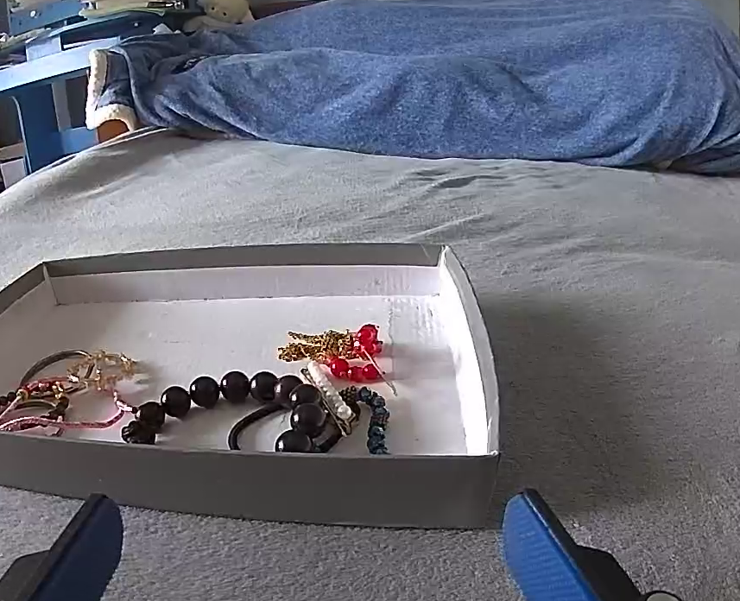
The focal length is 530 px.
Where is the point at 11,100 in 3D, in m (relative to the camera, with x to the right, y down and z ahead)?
(-1.404, -0.864, 1.689)

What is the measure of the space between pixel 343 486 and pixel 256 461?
1.17 inches

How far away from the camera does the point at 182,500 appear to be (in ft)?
0.580

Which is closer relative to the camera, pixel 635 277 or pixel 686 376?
pixel 686 376

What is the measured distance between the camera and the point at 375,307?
326 mm

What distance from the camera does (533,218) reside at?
518 millimetres

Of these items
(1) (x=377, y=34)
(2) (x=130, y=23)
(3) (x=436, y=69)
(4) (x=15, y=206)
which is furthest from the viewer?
(2) (x=130, y=23)

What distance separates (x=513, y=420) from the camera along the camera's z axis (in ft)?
0.770

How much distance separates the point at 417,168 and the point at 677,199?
14.71 inches

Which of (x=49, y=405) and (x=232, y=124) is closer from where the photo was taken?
(x=49, y=405)

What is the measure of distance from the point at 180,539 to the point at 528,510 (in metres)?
0.134

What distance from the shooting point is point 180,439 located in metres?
0.220

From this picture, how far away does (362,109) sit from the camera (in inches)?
36.42

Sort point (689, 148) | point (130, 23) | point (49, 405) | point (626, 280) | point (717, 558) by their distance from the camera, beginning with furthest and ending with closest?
point (130, 23) > point (689, 148) > point (626, 280) > point (49, 405) > point (717, 558)

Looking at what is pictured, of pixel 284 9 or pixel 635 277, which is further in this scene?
pixel 284 9

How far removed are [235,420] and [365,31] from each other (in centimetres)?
108.0

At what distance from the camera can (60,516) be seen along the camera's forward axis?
173 millimetres

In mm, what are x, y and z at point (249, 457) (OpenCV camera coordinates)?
(-38, 50, 163)

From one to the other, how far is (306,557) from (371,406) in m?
0.082

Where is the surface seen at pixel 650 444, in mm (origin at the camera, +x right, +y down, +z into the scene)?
(132, 62, 216)

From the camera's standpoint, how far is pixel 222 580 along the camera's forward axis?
0.508ft

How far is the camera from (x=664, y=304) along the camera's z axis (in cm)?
34.9

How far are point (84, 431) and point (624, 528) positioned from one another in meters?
0.242
